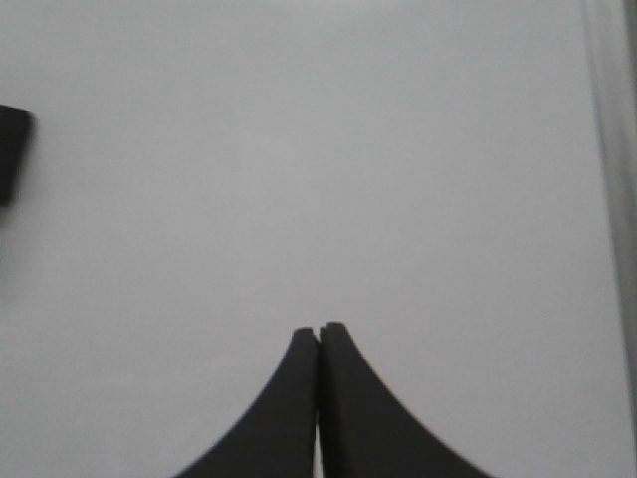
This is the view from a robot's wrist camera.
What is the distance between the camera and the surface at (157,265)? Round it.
10 in

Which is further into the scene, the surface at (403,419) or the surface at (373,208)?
the surface at (373,208)

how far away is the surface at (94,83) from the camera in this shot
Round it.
11 in

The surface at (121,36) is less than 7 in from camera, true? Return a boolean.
false

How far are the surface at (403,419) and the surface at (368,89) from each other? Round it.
9 in

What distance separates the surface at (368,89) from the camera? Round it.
11 in

